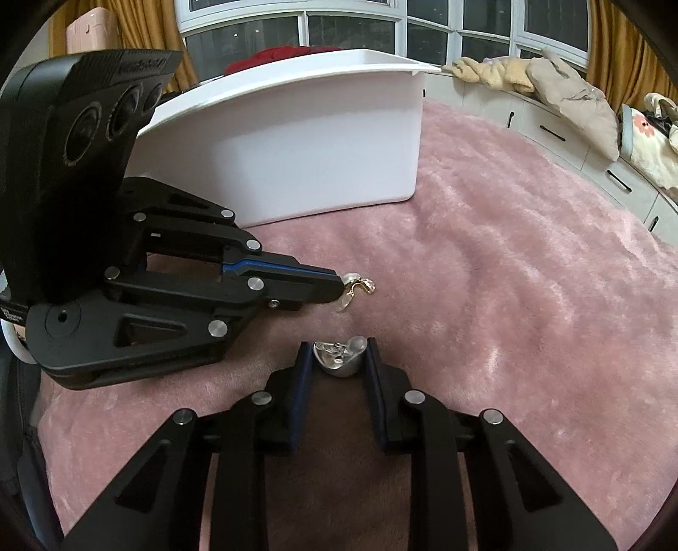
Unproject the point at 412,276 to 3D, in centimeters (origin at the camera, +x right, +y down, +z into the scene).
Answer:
(4.0, -0.3, 13.9)

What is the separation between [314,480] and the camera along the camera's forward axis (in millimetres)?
82

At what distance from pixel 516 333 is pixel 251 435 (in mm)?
123

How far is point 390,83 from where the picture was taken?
0.105 metres

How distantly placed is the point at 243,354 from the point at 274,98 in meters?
0.132

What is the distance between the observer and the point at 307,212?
0.580 feet

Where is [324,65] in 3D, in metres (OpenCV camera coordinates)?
(-0.015, -0.227, 0.202)

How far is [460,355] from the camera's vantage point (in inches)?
4.32

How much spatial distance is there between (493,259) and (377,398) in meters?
0.106

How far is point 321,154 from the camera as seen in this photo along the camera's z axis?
14.1cm

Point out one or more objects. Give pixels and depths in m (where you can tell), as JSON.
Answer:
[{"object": "white bin", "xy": [305, 140], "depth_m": 0.131}, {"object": "clear teardrop case", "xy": [339, 360]}, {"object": "pink blanket", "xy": [508, 296], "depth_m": 0.116}]

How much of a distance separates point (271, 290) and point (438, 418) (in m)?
0.084

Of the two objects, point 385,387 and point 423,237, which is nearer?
point 385,387

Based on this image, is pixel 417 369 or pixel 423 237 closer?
pixel 417 369

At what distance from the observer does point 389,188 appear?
16.8 centimetres

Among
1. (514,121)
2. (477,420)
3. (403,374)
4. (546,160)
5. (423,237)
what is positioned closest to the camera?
(477,420)

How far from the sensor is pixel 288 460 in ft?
0.290

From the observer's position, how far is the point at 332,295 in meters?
0.134
